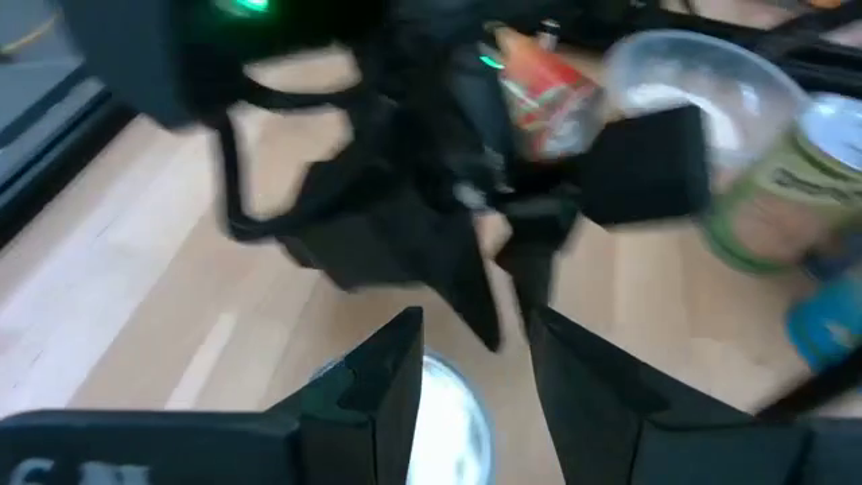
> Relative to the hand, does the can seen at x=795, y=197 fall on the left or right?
right
